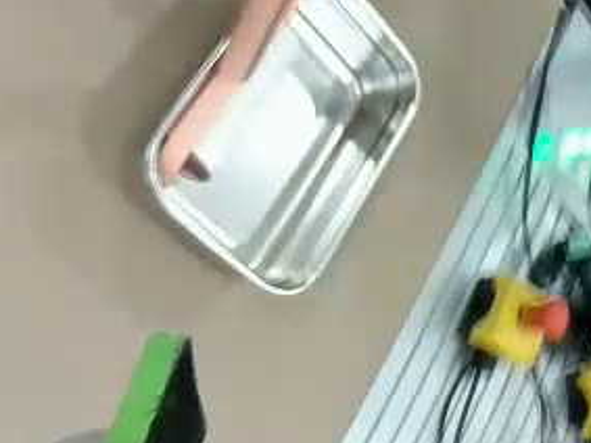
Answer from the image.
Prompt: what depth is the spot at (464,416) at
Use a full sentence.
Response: The distance between the lens and the spot at (464,416) is 75.8 centimeters.

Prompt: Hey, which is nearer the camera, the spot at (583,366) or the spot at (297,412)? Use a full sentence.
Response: For the spot at (583,366) versus the spot at (297,412), closer to the camera is the spot at (297,412).

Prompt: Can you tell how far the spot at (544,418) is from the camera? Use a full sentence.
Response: The range from the camera to the spot at (544,418) is 87.1 centimeters.

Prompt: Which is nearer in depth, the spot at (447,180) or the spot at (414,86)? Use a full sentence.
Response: Of the spot at (447,180) and the spot at (414,86), the shallower in depth is the spot at (414,86).

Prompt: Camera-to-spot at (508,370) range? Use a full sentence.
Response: Measured from the camera, the spot at (508,370) is 83.3 centimeters away.

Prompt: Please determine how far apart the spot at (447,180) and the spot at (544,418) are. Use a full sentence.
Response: The distance separating the spot at (447,180) and the spot at (544,418) is roughly 44.2 centimeters.

